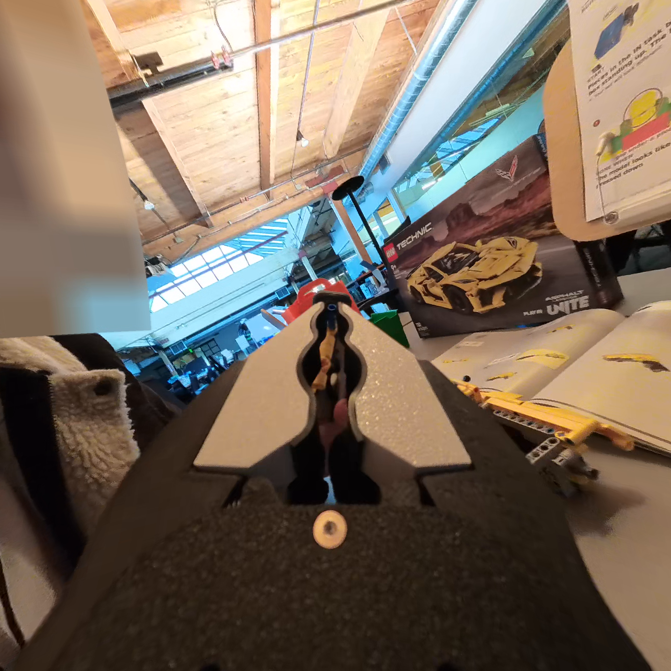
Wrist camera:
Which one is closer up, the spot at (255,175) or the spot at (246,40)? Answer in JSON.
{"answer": "spot at (246,40)"}

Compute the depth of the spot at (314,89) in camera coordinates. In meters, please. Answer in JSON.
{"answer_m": 3.70}

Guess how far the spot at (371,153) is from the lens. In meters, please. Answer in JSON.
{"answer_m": 4.54}

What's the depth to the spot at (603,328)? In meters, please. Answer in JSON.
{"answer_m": 0.33}

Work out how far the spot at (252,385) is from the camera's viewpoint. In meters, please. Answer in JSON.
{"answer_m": 0.09}

